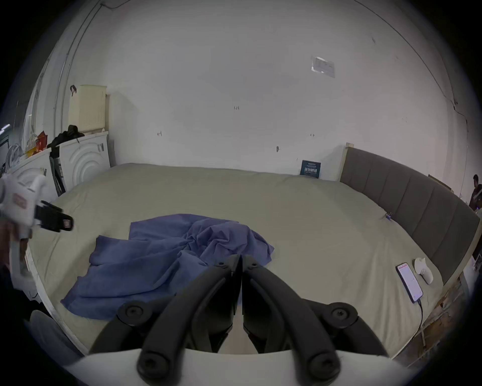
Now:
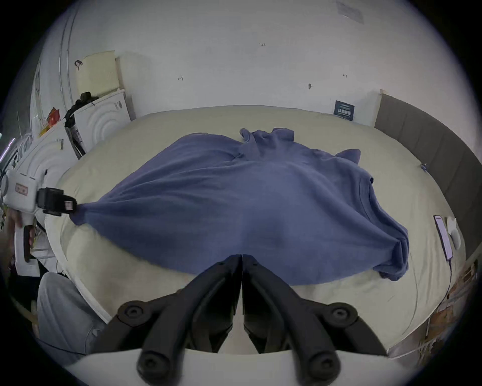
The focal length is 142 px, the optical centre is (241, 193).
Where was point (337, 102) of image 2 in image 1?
[303, 161]
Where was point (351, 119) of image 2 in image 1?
[317, 176]
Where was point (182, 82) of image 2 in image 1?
[161, 138]
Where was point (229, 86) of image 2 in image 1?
[202, 148]
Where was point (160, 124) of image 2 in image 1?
[135, 185]
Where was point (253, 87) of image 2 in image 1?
[225, 150]
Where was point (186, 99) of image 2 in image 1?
[163, 156]
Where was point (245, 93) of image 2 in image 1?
[217, 156]
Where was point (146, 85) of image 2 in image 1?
[128, 133]
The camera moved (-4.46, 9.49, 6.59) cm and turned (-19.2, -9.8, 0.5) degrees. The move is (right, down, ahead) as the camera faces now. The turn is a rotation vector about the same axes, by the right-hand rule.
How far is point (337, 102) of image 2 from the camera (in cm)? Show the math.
Match in image 1: (303, 161)
Lens distortion: too large to triangulate
Estimated depth ≈ 75.5 cm
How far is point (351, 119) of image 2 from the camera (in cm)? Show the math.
Match in image 1: (317, 176)
Lens distortion: too large to triangulate
Estimated depth ≈ 79.7 cm
